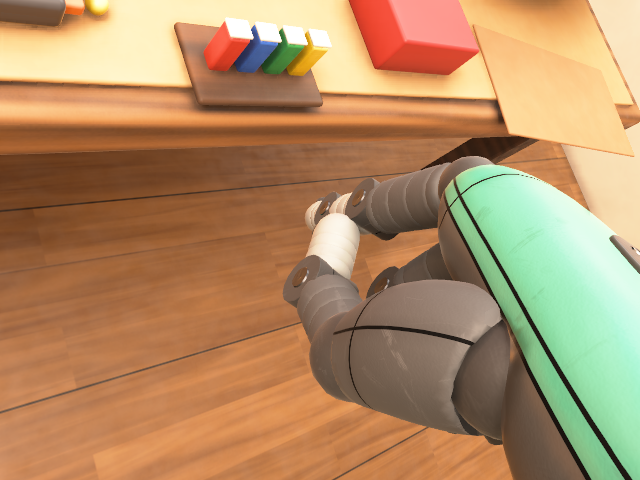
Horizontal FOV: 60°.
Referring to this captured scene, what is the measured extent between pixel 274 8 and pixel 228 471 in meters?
0.907

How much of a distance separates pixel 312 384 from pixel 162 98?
964 millimetres

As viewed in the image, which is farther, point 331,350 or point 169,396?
point 169,396

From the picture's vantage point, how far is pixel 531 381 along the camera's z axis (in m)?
0.084

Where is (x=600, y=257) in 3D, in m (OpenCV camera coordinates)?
(0.049, 0.003, 0.096)

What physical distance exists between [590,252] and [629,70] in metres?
2.525

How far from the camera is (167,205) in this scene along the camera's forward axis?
124.2 centimetres

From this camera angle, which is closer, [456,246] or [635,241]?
[456,246]

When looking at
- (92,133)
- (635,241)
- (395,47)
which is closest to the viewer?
(92,133)

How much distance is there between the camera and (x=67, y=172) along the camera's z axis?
113.6 centimetres

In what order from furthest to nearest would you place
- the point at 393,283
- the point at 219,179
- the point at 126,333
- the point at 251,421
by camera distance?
1. the point at 219,179
2. the point at 251,421
3. the point at 126,333
4. the point at 393,283

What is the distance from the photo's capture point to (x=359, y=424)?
1.340 metres

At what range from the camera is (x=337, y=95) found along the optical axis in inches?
23.34

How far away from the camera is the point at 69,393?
3.282 ft

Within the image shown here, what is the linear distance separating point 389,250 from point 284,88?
44.01 inches

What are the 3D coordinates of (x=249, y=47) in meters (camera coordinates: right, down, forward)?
(-0.061, -0.167, 0.477)

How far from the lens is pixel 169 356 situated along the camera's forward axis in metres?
1.129

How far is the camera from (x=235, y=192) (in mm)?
1361

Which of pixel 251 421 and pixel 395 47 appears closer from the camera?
pixel 395 47

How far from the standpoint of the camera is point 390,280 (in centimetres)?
17.8

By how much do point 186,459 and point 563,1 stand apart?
114.4cm

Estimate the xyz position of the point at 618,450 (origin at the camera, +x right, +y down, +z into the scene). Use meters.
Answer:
(0.038, 0.027, 0.070)

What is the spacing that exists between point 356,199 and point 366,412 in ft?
4.153
